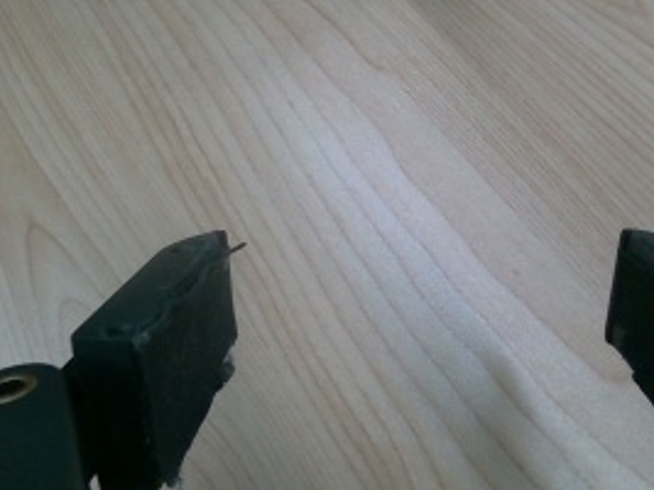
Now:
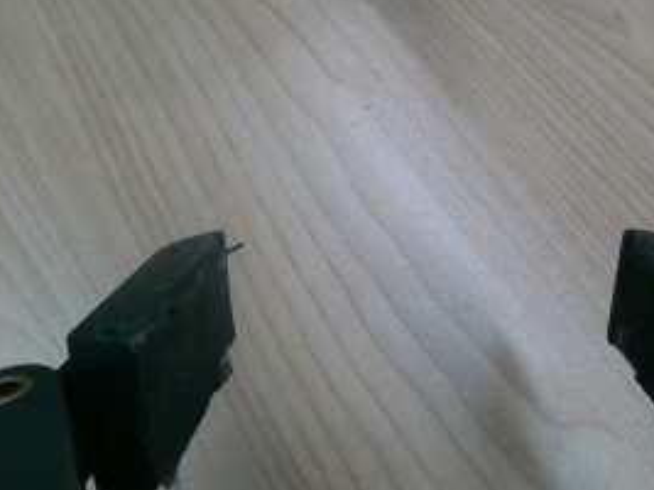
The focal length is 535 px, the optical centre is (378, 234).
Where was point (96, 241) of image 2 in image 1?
[154, 221]
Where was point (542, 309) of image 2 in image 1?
[587, 272]
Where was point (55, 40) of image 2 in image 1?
[104, 38]
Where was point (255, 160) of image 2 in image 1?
[304, 142]
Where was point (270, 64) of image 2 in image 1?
[312, 54]
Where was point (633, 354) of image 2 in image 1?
on the gripper
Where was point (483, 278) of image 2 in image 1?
[529, 244]
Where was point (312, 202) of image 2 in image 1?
[360, 179]
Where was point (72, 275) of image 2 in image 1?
[132, 254]
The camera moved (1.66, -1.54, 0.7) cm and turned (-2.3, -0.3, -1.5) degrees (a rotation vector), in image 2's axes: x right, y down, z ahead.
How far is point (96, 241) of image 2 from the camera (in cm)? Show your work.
In image 1: (154, 221)
Lens distortion: small
Corrected for the turn = (154, 221) rotated by (2.3, 0.3, 1.5) degrees = (158, 194)
Shift in x = 158 - 96 = 62 px
Pixels from centre = 158 - 378 = -220 px
Depth = (focal length * move right - pixels from centre * move ahead) / shift = (535 * 1.66 - (-220) * 0.7) / 62 = (888.1 - (-154)) / 62 = 1042.1 / 62 = 16.8 cm
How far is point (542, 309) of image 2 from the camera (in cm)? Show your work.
In image 1: (587, 272)
Lens distortion: small
Corrected for the turn = (587, 272) rotated by (2.3, 0.3, 1.5) degrees = (589, 256)
Shift in y = 256 - 309 = -53 px
Pixels from centre = 256 - 234 = 22 px
Depth = (focal length * move down - pixels from centre * move ahead) / shift = (535 * (-1.54) - 22 * 0.7) / (-53) = (-823.9 - 15.4) / (-53) = -839.3 / (-53) = 15.8 cm
